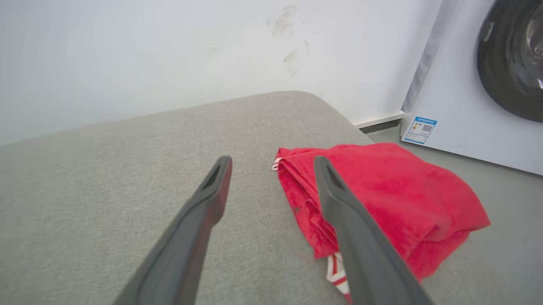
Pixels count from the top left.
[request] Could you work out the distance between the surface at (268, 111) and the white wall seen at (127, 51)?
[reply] My estimate is 369 millimetres.
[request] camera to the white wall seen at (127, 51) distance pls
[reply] I'd say 462 millimetres.
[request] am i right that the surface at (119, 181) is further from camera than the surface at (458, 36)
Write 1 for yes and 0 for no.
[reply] 0
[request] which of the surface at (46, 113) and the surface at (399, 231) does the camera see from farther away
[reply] The surface at (46, 113) lies farther out.
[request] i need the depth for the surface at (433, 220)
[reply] The depth is 174 millimetres.
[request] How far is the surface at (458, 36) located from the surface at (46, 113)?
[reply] ~1124 millimetres
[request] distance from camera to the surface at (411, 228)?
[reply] Roughly 175 millimetres from the viewpoint.
